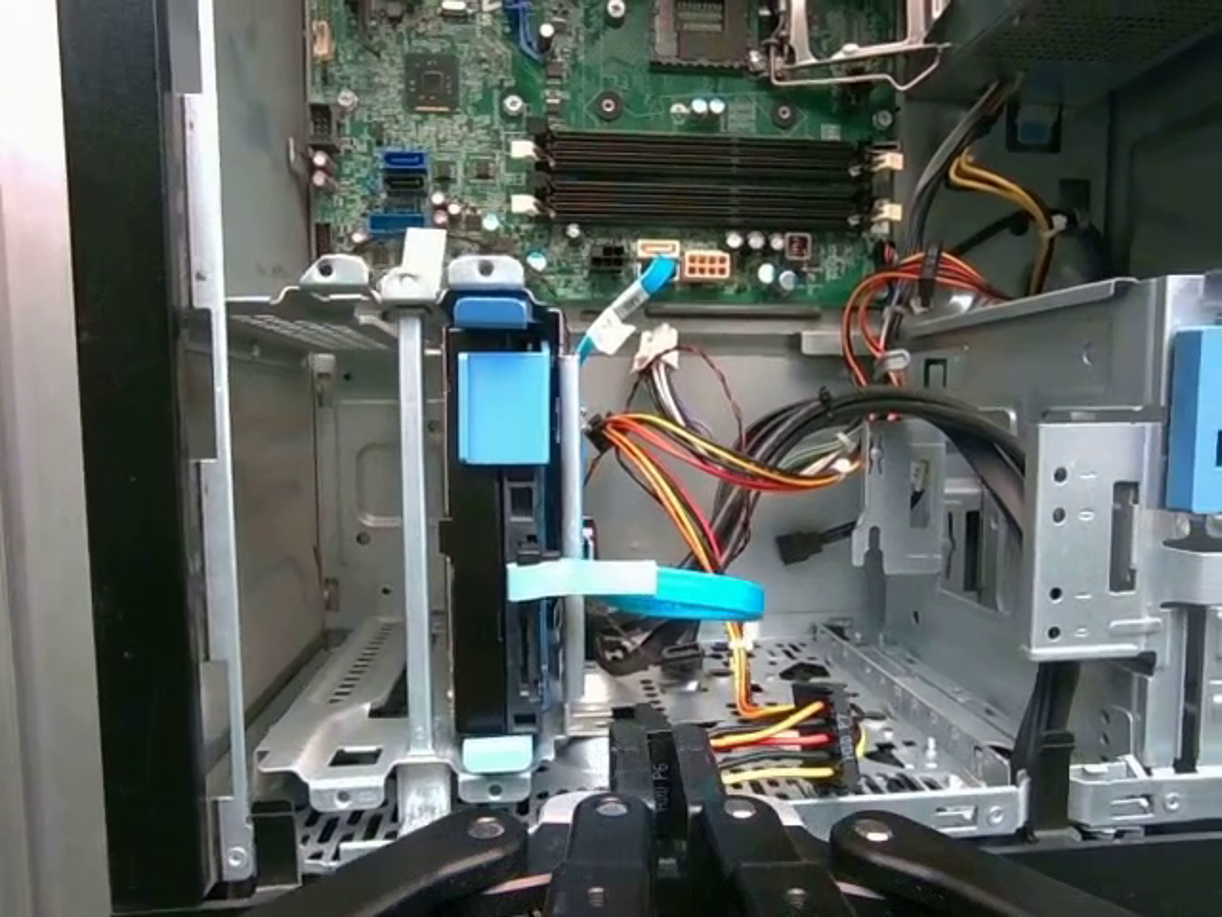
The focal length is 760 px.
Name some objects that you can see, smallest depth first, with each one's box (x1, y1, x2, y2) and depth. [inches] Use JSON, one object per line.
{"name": "black cable", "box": [1010, 661, 1081, 778], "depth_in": 8.3}
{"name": "black cable", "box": [600, 386, 1025, 674], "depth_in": 9.6}
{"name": "black cable", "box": [594, 621, 699, 676], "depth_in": 10.9}
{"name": "multicolored wire bundle", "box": [840, 252, 1004, 388], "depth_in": 11.5}
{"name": "metal drive cage", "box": [258, 246, 1214, 871], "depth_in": 11.5}
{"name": "multicolored wire bundle", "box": [949, 149, 1056, 294], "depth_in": 11.7}
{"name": "green motherboard", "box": [309, 0, 894, 309], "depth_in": 11.9}
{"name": "black cable", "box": [899, 80, 1018, 256], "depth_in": 12.2}
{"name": "multicolored wire bundle", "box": [592, 413, 857, 779], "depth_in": 13.0}
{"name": "black cable", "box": [947, 210, 1033, 258], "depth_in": 13.4}
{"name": "black cable", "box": [1067, 220, 1117, 281], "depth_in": 13.5}
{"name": "black cable", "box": [775, 522, 857, 565], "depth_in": 13.6}

